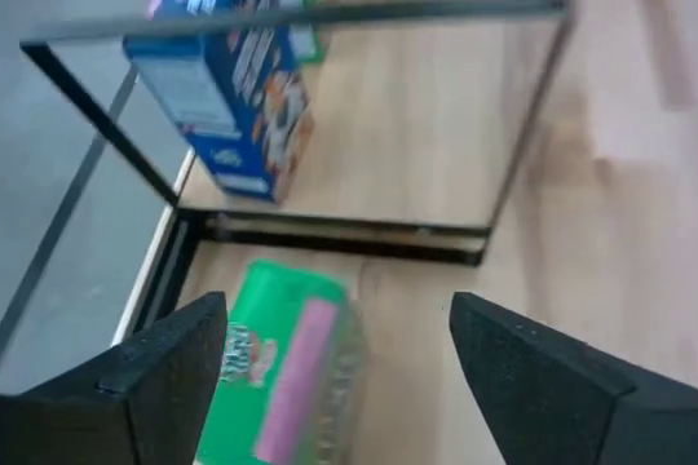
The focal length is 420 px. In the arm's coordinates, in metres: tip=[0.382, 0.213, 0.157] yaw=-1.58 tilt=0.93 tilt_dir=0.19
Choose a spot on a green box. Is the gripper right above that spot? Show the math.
Green box: at (287, 368)
Where the gripper would land: (391, 409)
Offset right in the image ≈ -0.024 m
Offset up in the image ≈ -0.006 m, after correcting for the viewing angle (in raw pixels, the point is above the landing spot)
Image right, in the arm's axes = (cos(yaw), sin(yaw)) = (cos(-1.58), sin(-1.58)) = (-0.009, -1.000)
Image up, in the arm's axes = (-sin(yaw), cos(yaw)) = (1.000, -0.009)
Move = offset right * image right + offset up * image up = -0.024 * (-0.009, -1.000) + (-0.006) * (1.000, -0.009) = (-0.006, 0.024) m
Target = tip + move = (0.382, 0.213) + (-0.006, 0.024) = (0.376, 0.237) m
Length of the move = sqrt((-0.006)^2 + 0.024^2) = 0.025 m
Lined up (within 0.02 m)? 0.025 >= 0.02, so no
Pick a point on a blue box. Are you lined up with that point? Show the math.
Blue box: at (229, 84)
Where the gripper would land: (391, 409)
Offset right in the image ≈ -0.046 m
Offset up in the image ≈ 0.114 m
Image right, in the arm's axes = (cos(yaw), sin(yaw)) = (cos(-1.58), sin(-1.58)) = (-0.009, -1.000)
Image up, in the arm's axes = (-sin(yaw), cos(yaw)) = (1.000, -0.009)
Move = offset right * image right + offset up * image up = -0.046 * (-0.009, -1.000) + 0.114 * (1.000, -0.009) = (0.114, 0.045) m
Target = tip + move = (0.382, 0.213) + (0.114, 0.045) = (0.496, 0.258) m
Length of the move = sqrt(0.114^2 + 0.045^2) = 0.123 m
Lined up (within 0.02 m)? 0.123 >= 0.02, so no
